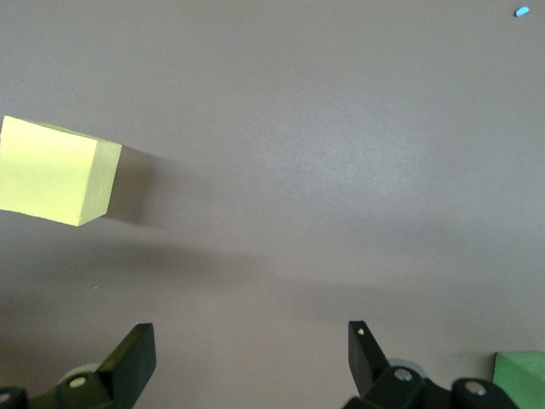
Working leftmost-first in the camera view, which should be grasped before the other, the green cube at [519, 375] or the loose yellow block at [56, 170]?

the loose yellow block

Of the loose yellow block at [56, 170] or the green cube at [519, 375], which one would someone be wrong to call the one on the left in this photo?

the green cube

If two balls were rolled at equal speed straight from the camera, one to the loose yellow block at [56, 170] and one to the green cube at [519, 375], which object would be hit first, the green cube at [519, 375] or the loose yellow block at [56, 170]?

the loose yellow block

